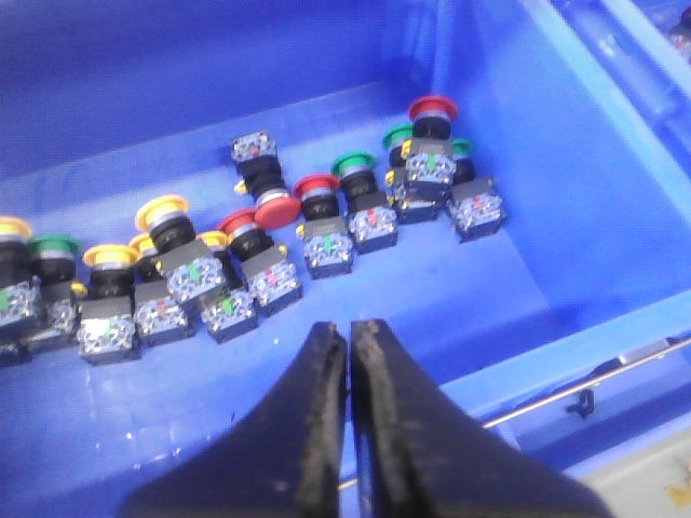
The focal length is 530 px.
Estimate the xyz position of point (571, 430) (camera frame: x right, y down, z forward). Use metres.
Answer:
(0.152, 0.130, 0.363)

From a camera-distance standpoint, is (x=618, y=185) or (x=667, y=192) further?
(x=618, y=185)

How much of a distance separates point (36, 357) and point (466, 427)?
38.5cm

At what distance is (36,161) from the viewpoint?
0.43 metres

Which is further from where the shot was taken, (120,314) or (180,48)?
(180,48)

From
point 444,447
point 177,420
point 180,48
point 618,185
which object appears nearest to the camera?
point 444,447

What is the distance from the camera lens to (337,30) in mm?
431

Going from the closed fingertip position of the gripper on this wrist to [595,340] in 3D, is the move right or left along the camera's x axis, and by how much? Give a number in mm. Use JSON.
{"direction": "right", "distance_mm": 109}

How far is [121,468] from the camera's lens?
0.35 metres

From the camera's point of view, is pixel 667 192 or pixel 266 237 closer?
pixel 667 192

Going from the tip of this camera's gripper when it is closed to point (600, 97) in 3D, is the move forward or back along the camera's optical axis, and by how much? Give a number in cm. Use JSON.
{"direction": "forward", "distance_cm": 18.0}

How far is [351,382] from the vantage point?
0.375 ft

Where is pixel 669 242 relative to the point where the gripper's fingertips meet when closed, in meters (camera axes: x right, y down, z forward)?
(0.165, -0.030, 0.157)

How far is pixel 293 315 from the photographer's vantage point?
1.306ft

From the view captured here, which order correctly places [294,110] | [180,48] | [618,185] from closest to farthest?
[618,185]
[180,48]
[294,110]

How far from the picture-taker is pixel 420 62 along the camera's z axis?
0.48 meters

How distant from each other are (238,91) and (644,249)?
323 millimetres

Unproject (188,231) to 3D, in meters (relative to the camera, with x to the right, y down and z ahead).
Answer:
(-0.109, -0.004, 0.370)

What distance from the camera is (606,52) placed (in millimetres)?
341

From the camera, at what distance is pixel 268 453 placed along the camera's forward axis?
0.06 meters

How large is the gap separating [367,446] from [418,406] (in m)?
0.02

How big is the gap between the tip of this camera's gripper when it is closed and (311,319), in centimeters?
28.4

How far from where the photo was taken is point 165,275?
0.35 metres

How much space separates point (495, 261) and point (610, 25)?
0.589 feet

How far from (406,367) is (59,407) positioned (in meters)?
0.35

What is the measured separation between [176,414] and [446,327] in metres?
0.20

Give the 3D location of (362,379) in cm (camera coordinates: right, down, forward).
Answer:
(0.3, 2.5, 9.4)
